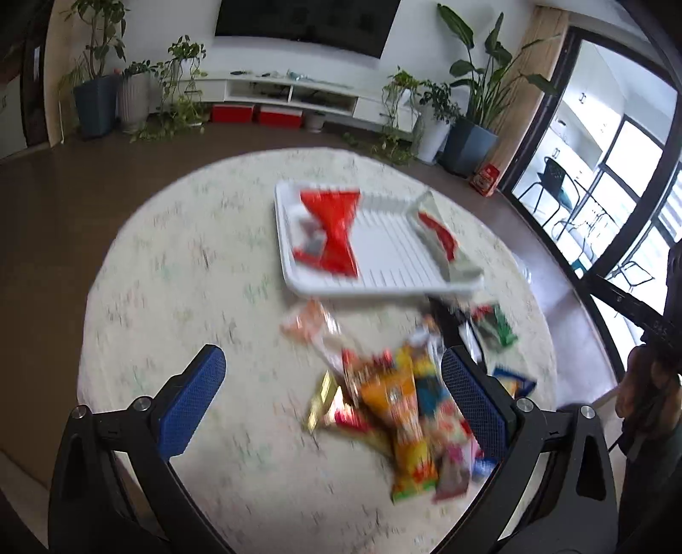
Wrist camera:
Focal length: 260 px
Question: how far away is the surface at (341, 428) from the camera in this shot
Answer in cm. Digits only.
Answer: 19.5

Question: The surface at (455, 121) is further than the surface at (473, 229) by how much (cm)? Digits only.
Answer: 135.3

Question: How far into the scene is the surface at (445, 155), counting from the camera (cm)? Digits only.
Answer: 209.1

Question: How far away from the viewer does the surface at (407, 319) sit (cm)? Digits only.
Answer: 28.8

